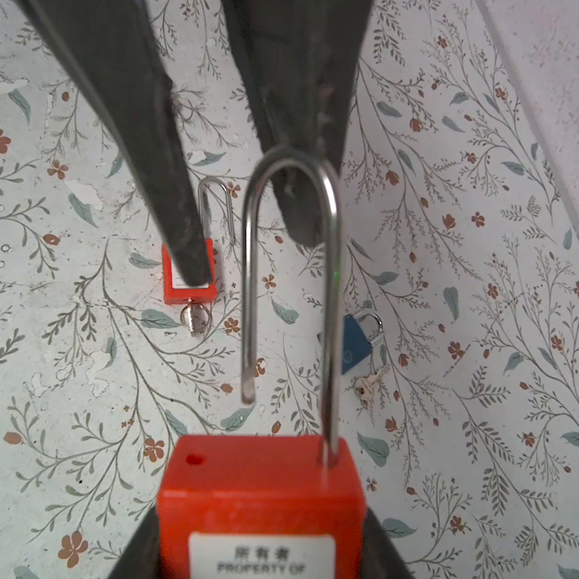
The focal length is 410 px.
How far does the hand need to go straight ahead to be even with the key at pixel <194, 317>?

220mm more.

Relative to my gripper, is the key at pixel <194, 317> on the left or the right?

The key at pixel <194, 317>? left.

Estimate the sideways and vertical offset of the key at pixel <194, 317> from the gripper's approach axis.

Aligning the claw with the key at pixel <194, 317> in the gripper's frame takes 50mm left and 71mm down.

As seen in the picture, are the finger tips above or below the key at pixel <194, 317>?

In the picture, the finger tips are below the key at pixel <194, 317>.

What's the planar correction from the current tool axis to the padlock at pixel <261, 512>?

Needs 1mm right and 23mm up to point at the padlock at pixel <261, 512>.

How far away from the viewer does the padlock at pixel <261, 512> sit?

Estimated at 72mm.

